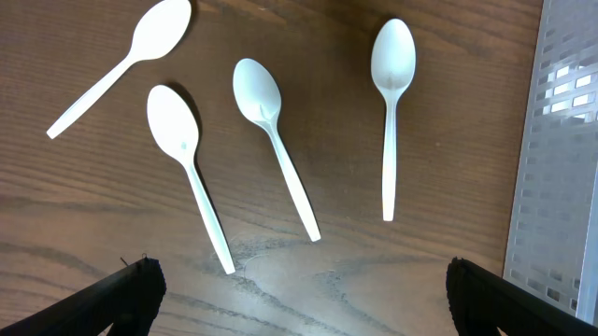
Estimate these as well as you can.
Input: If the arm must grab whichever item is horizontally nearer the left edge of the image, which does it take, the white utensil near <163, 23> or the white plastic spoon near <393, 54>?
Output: the white utensil
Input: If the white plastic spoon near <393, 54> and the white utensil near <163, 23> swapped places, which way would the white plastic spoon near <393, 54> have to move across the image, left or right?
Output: left
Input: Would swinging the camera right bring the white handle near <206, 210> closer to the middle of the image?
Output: no
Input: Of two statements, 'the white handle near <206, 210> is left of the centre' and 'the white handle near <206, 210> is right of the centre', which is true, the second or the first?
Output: the first
